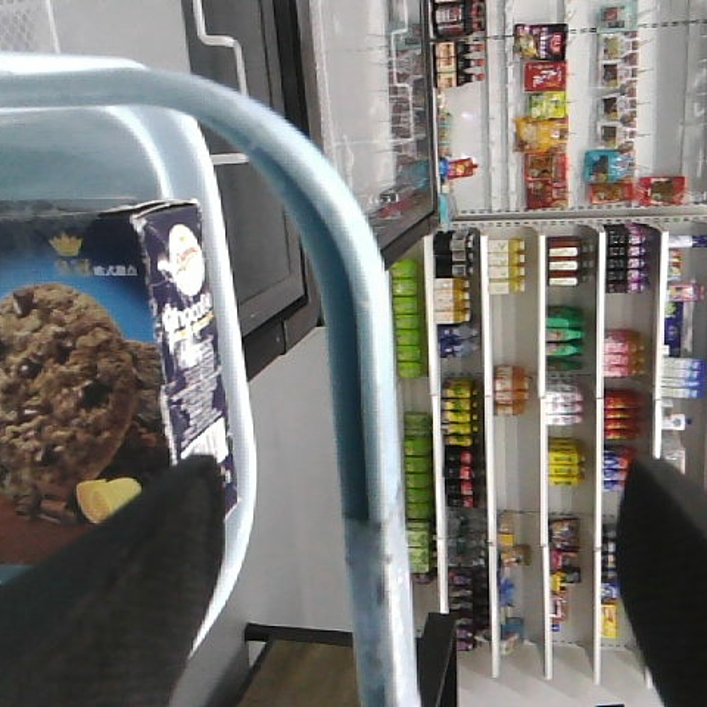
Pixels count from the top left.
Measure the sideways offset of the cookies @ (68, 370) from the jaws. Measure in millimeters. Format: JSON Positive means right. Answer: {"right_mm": -118}
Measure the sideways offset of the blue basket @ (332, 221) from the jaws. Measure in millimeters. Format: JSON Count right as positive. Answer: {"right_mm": -16}
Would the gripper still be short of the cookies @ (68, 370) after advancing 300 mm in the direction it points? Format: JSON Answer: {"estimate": false}
